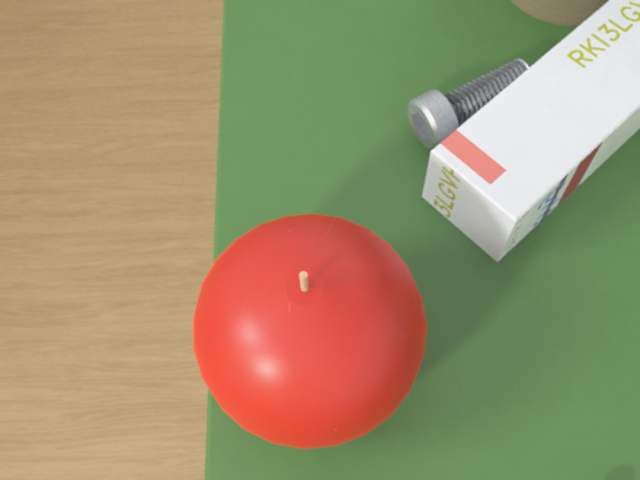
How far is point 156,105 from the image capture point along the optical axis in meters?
1.18

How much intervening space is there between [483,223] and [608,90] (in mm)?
76

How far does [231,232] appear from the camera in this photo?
12.71 inches

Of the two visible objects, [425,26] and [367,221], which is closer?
[367,221]

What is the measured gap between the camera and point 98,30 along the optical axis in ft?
4.12

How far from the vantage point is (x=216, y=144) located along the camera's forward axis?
1.15m

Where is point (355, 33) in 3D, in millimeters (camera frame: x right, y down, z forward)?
(18, -104, 370)

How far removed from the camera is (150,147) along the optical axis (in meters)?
1.15

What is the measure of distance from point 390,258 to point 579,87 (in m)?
0.12

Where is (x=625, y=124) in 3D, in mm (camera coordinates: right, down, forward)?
(127, -48, 305)

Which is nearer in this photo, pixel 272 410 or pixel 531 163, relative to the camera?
pixel 272 410

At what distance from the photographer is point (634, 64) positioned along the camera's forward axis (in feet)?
1.01

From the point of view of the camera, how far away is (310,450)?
0.921ft

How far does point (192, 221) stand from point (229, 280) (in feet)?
2.84

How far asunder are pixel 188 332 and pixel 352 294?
2.670ft

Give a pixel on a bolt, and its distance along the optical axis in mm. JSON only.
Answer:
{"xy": [458, 103], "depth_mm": 326}

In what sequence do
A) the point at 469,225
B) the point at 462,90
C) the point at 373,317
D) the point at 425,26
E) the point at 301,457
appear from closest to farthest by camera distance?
the point at 373,317 → the point at 301,457 → the point at 469,225 → the point at 462,90 → the point at 425,26

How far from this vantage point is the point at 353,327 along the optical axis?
226 mm
